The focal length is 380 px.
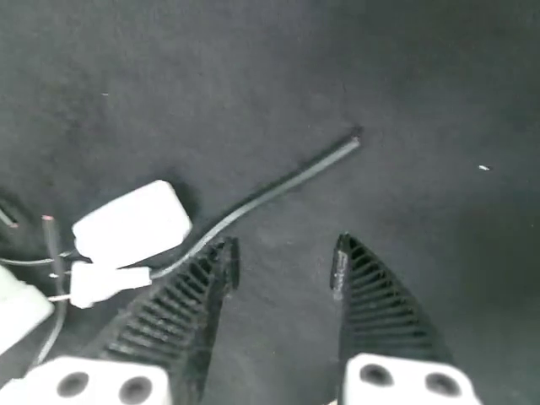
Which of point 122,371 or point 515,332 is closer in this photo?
point 122,371

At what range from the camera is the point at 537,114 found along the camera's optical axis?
0.16 meters

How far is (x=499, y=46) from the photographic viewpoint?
155mm

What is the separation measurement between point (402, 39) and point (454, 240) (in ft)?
0.31

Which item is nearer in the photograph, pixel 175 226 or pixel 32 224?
pixel 175 226

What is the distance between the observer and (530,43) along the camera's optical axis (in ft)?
0.50

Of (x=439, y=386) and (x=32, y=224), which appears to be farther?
(x=32, y=224)

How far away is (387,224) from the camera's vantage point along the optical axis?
0.597ft

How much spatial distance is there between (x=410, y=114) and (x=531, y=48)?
0.171 ft

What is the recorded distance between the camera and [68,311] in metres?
0.22

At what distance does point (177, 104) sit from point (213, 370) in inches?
5.86

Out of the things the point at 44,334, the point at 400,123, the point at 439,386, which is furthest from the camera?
the point at 44,334

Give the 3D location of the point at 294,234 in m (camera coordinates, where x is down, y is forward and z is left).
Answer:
(0.019, 0.190, -0.015)

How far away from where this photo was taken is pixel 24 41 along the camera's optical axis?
180 millimetres

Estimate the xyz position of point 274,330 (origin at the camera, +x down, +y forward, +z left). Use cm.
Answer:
(7.2, 20.7, -0.5)

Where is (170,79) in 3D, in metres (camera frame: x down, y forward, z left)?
(-0.054, 0.176, 0.043)

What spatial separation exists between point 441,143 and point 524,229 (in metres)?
0.06

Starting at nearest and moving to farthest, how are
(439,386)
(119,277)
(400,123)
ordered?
1. (439,386)
2. (400,123)
3. (119,277)

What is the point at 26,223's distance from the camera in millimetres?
208

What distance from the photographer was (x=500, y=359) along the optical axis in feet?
0.64

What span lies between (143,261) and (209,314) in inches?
4.47

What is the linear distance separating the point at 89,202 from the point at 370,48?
15.5cm

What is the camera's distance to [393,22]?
15.8 centimetres
